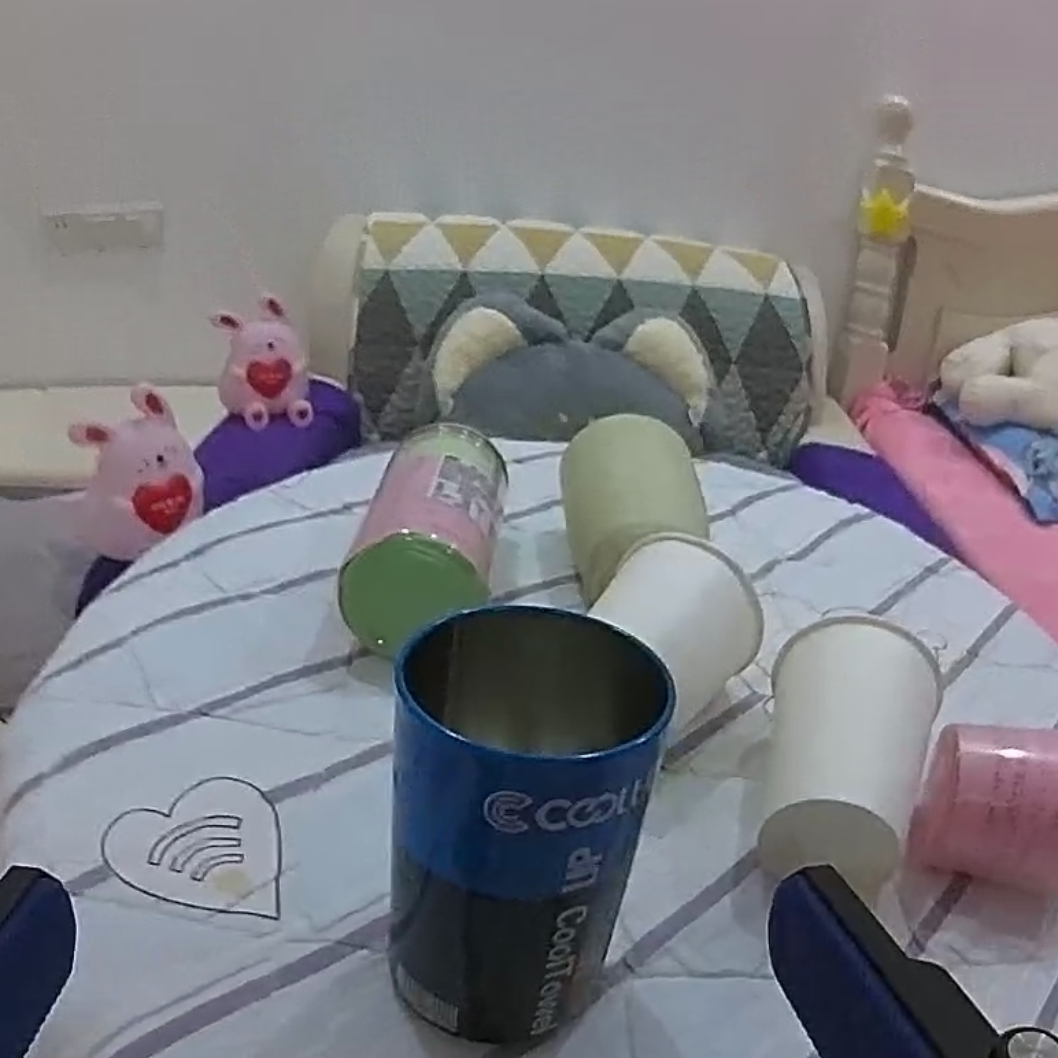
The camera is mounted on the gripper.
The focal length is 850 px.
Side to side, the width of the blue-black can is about 59 millimeters.
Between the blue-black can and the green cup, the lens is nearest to the blue-black can.
